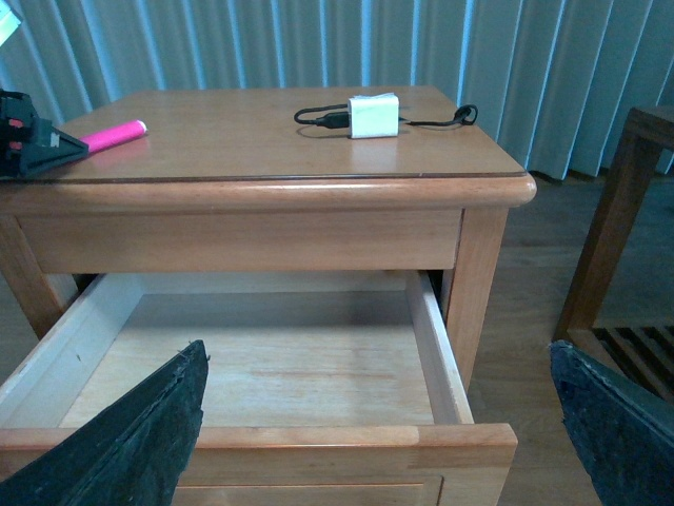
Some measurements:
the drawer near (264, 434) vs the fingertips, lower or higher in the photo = lower
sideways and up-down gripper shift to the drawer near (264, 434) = 2.0 inches to the left / 5.5 inches down
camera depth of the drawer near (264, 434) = 9.5 inches
